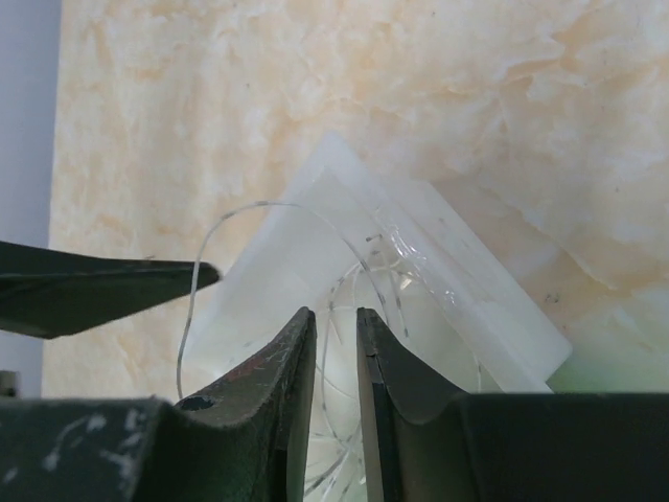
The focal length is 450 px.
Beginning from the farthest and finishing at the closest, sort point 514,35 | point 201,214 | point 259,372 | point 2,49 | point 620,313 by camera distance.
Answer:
point 2,49 → point 201,214 → point 514,35 → point 620,313 → point 259,372

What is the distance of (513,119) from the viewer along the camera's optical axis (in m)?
0.196

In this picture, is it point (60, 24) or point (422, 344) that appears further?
point (60, 24)

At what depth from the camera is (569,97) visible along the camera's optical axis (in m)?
0.182

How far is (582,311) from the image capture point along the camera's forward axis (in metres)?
0.182

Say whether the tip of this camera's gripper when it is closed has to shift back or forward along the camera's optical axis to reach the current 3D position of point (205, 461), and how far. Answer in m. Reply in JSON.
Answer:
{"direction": "back", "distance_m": 0.109}

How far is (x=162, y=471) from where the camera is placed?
0.032m

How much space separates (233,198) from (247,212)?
0.060 ft

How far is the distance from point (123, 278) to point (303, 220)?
6.9cm

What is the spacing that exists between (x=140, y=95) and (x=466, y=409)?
0.428m

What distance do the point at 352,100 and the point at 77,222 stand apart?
0.374 metres

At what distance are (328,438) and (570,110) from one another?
215 millimetres

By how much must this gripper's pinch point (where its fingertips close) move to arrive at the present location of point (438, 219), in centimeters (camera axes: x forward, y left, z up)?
(6.9, -4.9, 3.7)

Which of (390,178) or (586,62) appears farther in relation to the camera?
(390,178)

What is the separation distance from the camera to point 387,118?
23.8 centimetres

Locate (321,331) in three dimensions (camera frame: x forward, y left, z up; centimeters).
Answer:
(27.0, 0.8, -4.8)

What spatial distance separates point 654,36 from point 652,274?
8.9cm

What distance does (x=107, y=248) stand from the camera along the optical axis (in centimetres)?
44.8

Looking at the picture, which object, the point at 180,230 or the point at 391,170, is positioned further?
the point at 180,230

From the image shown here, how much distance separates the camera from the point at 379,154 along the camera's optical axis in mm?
241

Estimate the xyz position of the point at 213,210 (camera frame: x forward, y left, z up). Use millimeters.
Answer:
(335, 88, 30)

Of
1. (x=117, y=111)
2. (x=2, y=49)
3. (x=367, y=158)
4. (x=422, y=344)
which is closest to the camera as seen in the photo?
(x=422, y=344)

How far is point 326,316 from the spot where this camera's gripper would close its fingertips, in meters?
0.119

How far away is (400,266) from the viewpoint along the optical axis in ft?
0.755

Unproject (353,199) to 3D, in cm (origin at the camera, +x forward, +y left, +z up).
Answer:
(16.1, -0.7, 1.8)

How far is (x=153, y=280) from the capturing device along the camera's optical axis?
0.168 meters

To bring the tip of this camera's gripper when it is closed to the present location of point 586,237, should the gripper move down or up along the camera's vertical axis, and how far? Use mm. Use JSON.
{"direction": "up", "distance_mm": 27}
